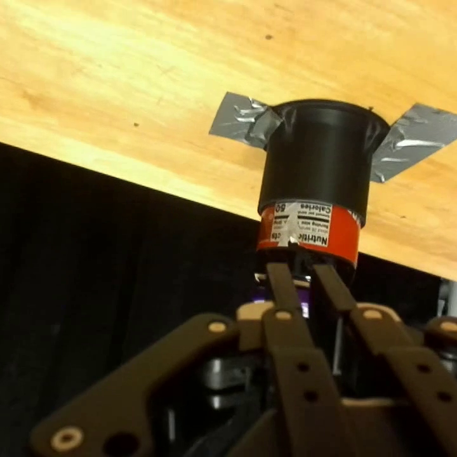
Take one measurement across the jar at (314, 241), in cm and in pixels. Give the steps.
True size ≈ 6.8 cm
Endpoints: (259, 236), (357, 246)
Apparent size = √((357 - 259)² + (246 - 236)²) = 99 px
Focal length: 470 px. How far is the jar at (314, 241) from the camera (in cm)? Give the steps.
Distance = focal length × true size / apparent size = 470 × 6.8 / 99 = 32.3 cm
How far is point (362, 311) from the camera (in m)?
0.13
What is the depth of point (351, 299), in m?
0.14
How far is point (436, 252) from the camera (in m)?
0.62
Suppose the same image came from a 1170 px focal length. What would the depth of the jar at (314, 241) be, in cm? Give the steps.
Distance = focal length × true size / apparent size = 1170 × 6.8 / 99 = 80.4 cm
